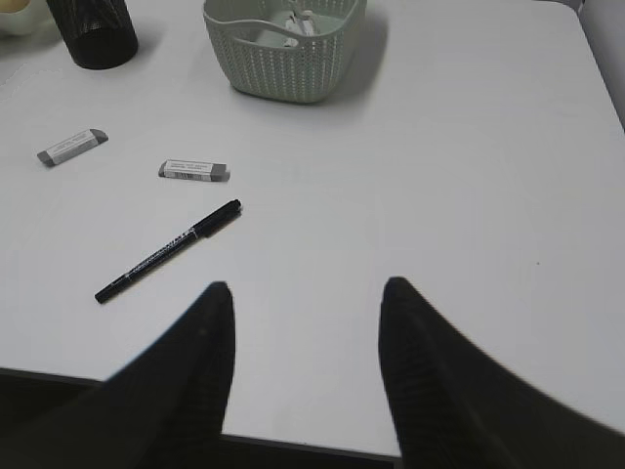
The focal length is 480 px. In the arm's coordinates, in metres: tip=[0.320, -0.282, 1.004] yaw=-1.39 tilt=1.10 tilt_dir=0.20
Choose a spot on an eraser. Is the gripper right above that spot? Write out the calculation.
Eraser: at (174, 168)
Spot straight below the gripper: below the image
Offset right in the image: about -0.129 m
Offset up in the image: about 0.258 m
Image right, in the arm's axes = (cos(yaw), sin(yaw)) = (cos(-1.39), sin(-1.39)) = (0.180, -0.984)
Image up, in the arm's axes = (-sin(yaw), cos(yaw)) = (0.984, 0.180)
Move = offset right * image right + offset up * image up = -0.129 * (0.180, -0.984) + 0.258 * (0.984, 0.180) = (0.231, 0.173) m
Target = tip + move = (0.320, -0.282) + (0.231, 0.173) = (0.551, -0.109) m
Length of the move = sqrt(0.231^2 + 0.173^2) = 0.289 m
Lined up (within 0.02 m)? 0.289 >= 0.02, so no
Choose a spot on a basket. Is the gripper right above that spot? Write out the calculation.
Basket: at (311, 73)
Spot straight below the gripper: below the image
Offset right in the image: about 0.001 m
Offset up in the image: about 0.349 m
Image right, in the arm's axes = (cos(yaw), sin(yaw)) = (cos(-1.39), sin(-1.39)) = (0.180, -0.984)
Image up, in the arm's axes = (-sin(yaw), cos(yaw)) = (0.984, 0.180)
Move = offset right * image right + offset up * image up = 0.001 * (0.180, -0.984) + 0.349 * (0.984, 0.180) = (0.344, 0.062) m
Target = tip + move = (0.320, -0.282) + (0.344, 0.062) = (0.664, -0.220) m
Length of the move = sqrt(0.344^2 + 0.062^2) = 0.350 m
Lined up (within 0.02 m)? 0.350 >= 0.02, so no
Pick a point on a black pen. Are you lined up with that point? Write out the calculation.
Black pen: at (218, 219)
Spot straight below the gripper: below the image
Offset right in the image: about -0.083 m
Offset up in the image: about 0.199 m
Image right, in the arm's axes = (cos(yaw), sin(yaw)) = (cos(-1.39), sin(-1.39)) = (0.180, -0.984)
Image up, in the arm's axes = (-sin(yaw), cos(yaw)) = (0.984, 0.180)
Move = offset right * image right + offset up * image up = -0.083 * (0.180, -0.984) + 0.199 * (0.984, 0.180) = (0.181, 0.117) m
Target = tip + move = (0.320, -0.282) + (0.181, 0.117) = (0.501, -0.165) m
Length of the move = sqrt(0.181^2 + 0.117^2) = 0.216 m
Lined up (within 0.02 m)? 0.216 >= 0.02, so no
